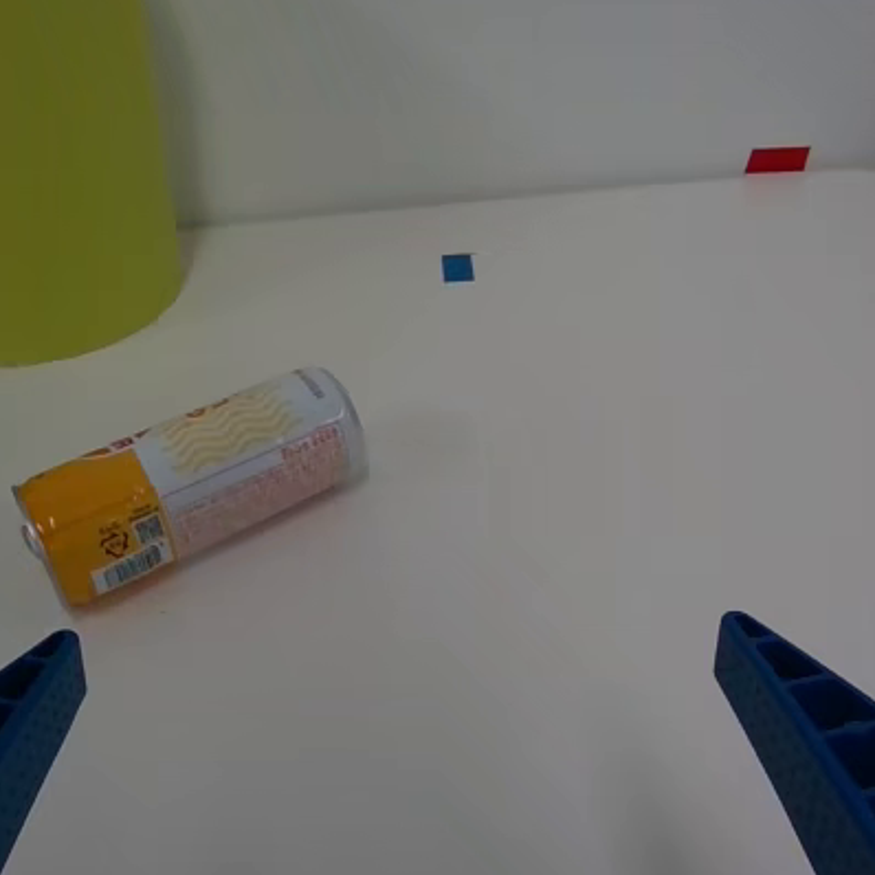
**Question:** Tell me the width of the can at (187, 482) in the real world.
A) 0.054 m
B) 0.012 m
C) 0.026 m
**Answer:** A)

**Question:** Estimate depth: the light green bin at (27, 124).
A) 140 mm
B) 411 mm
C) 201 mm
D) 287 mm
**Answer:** B)

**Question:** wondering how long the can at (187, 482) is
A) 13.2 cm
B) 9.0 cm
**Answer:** A)

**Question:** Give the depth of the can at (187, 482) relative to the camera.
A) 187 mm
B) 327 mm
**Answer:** B)

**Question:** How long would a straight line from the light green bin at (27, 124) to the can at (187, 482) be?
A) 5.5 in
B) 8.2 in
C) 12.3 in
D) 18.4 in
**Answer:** B)

